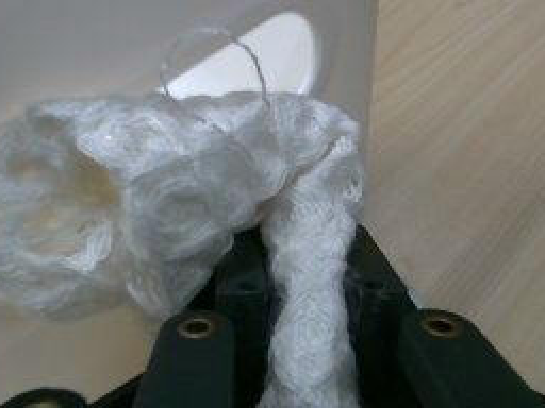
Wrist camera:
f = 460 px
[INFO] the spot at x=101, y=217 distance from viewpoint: 85 mm
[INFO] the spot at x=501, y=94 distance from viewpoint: 236 mm
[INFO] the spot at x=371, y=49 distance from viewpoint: 273 mm
